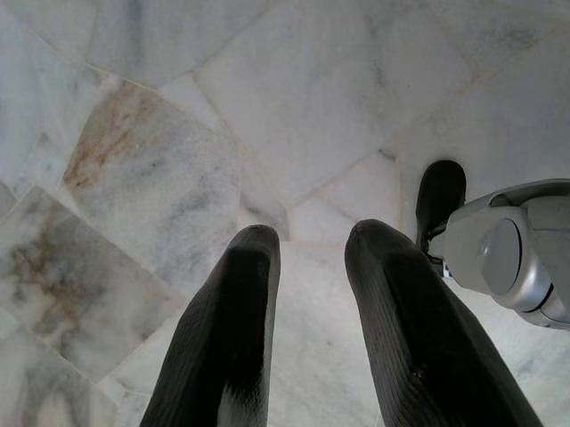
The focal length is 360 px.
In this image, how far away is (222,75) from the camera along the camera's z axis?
669 mm

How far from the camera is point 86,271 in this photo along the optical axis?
79.5cm

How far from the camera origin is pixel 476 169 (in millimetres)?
602

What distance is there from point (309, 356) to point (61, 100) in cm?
72.7

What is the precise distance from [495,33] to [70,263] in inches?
36.75

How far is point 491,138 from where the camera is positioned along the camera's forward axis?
592 mm

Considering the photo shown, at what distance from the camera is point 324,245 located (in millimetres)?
669

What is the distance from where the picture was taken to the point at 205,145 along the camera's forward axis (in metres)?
0.693

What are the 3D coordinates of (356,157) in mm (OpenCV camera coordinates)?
(120, -96, 639)

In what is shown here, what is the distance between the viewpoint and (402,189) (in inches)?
24.84

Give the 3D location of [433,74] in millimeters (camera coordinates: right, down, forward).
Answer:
(239, -228, 598)

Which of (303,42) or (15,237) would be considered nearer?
(303,42)

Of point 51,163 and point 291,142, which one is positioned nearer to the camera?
point 291,142

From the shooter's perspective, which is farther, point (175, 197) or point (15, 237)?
point (15, 237)

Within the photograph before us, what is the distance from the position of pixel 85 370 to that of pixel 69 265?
0.816 ft

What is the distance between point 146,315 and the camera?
30.39 inches

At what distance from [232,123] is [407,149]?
1.043 ft
